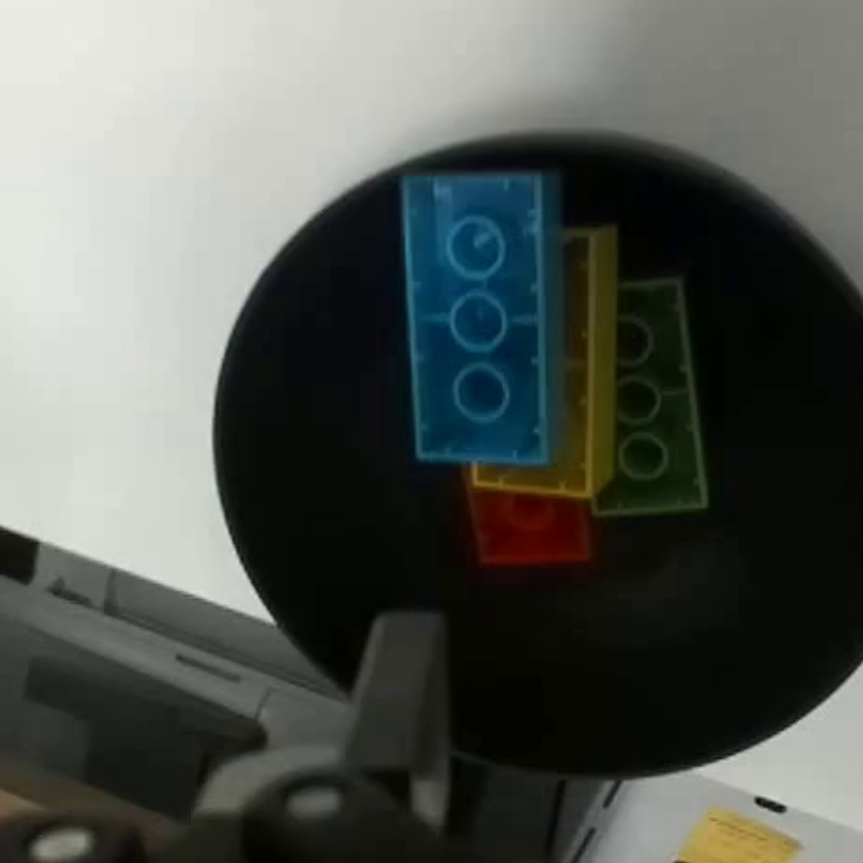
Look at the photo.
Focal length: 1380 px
The real-world width of the blue block at pixel (486,255) is close to 3.2 cm.
Judging from the image, the blue block at pixel (486,255) is about 6.0 cm long.
The estimated depth of the green block at pixel (661,467) from the camera is 37.4 cm.
